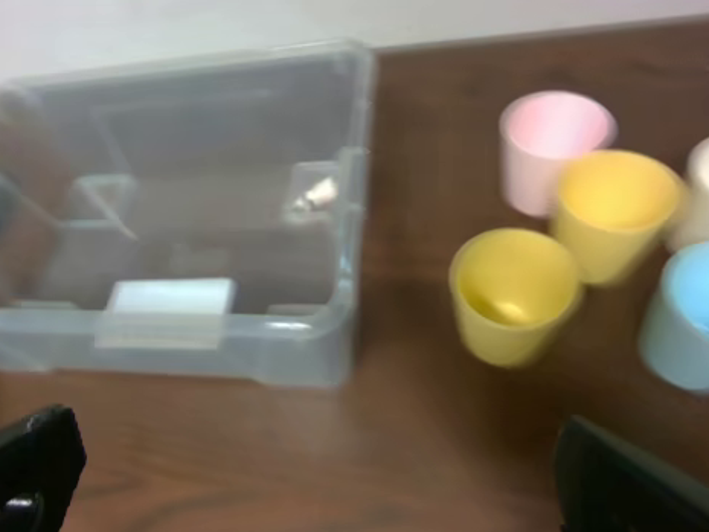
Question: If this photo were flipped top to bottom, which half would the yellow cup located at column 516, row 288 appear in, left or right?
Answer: Right.

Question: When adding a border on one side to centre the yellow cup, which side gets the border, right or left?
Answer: Right.

